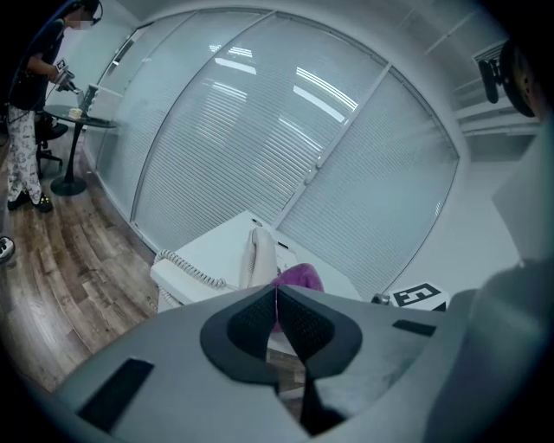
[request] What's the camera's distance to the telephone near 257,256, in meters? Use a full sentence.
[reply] The z-distance from the camera to the telephone near 257,256 is 0.257 meters.
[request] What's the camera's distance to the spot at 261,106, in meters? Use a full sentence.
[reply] The z-distance from the camera to the spot at 261,106 is 0.614 meters.
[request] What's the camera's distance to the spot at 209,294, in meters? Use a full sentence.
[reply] The z-distance from the camera to the spot at 209,294 is 0.187 meters.
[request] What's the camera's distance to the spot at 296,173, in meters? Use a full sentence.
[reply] The z-distance from the camera to the spot at 296,173 is 0.696 meters.
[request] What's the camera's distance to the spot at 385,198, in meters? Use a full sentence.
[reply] The z-distance from the camera to the spot at 385,198 is 0.695 meters.
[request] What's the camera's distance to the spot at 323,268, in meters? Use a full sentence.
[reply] The z-distance from the camera to the spot at 323,268 is 0.681 meters.
